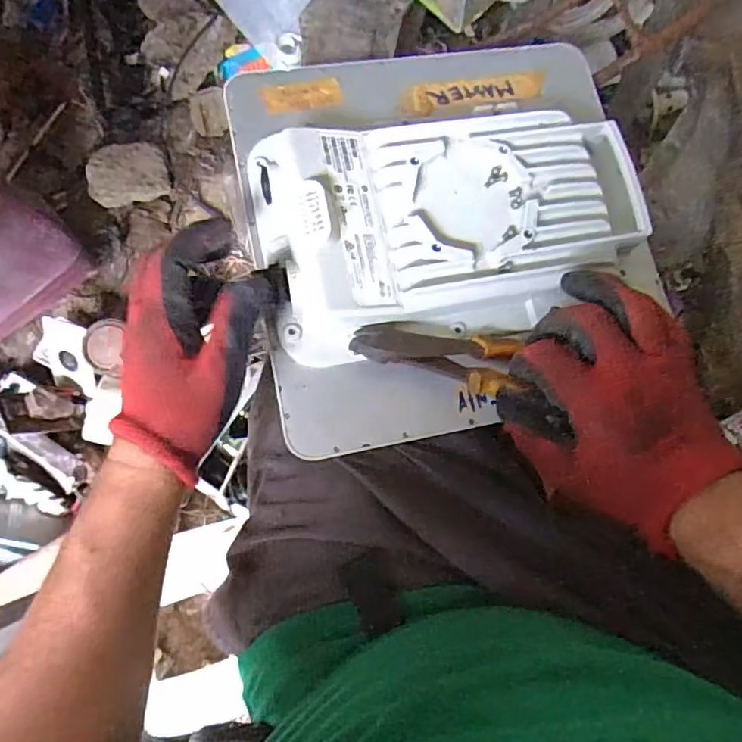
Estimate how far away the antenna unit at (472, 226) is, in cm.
40.7
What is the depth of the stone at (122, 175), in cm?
82.7
